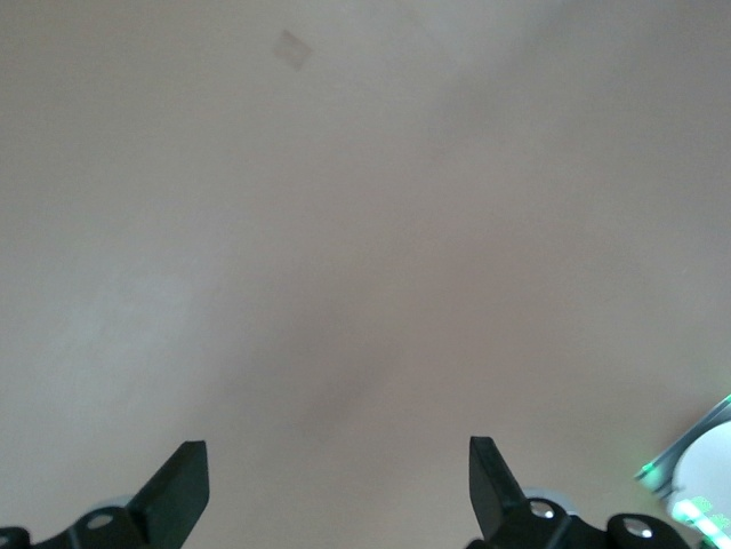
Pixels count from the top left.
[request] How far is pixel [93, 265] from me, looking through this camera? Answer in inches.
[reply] approximately 16.8 in
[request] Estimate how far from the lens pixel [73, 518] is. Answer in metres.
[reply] approximately 0.508 m
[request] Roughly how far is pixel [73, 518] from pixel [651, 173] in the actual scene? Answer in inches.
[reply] approximately 29.2 in
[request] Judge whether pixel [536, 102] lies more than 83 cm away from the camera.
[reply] nope
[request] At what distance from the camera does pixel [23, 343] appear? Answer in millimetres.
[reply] approximately 443 mm
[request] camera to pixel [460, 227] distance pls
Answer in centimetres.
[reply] approximately 44.8 cm
